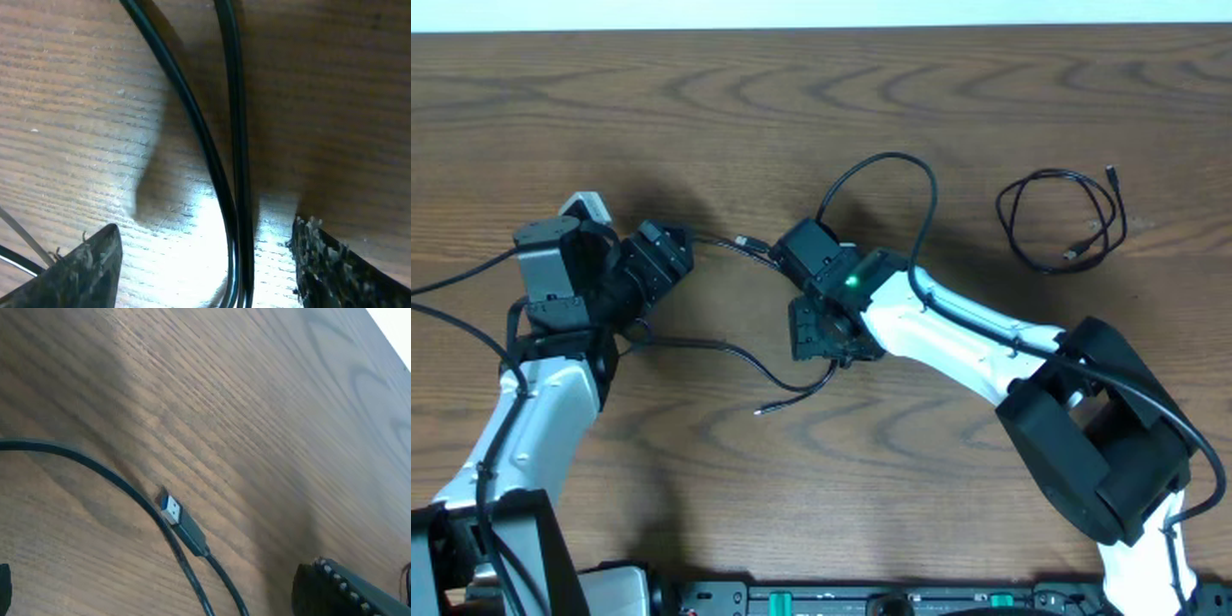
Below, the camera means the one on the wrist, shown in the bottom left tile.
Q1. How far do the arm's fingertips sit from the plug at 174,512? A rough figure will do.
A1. 12 cm from the fingertips.

